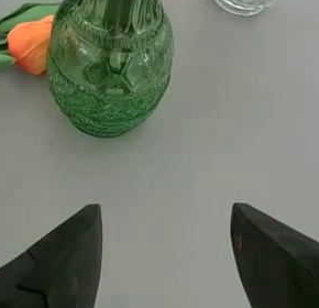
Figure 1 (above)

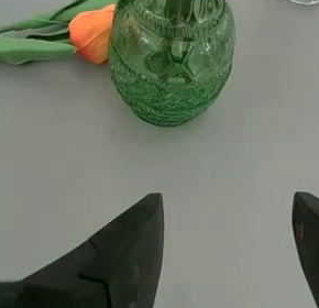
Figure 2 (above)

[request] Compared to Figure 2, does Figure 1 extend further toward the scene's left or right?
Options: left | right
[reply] right
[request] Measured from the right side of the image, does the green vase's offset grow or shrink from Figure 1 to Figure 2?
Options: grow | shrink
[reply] shrink
